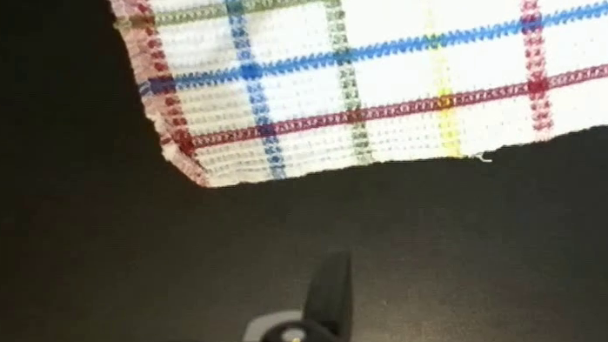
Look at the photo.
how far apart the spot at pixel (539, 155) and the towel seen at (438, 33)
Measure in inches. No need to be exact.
about 3 inches

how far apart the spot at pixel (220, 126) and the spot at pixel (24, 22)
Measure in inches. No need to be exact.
about 4 inches

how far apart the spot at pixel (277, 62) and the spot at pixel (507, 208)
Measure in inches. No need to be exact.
about 5 inches

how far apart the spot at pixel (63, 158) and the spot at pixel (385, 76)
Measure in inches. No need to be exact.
about 6 inches

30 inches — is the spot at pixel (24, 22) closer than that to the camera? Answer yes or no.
yes

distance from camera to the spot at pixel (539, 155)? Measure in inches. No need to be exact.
about 12 inches

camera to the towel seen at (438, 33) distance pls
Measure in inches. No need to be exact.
about 11 inches

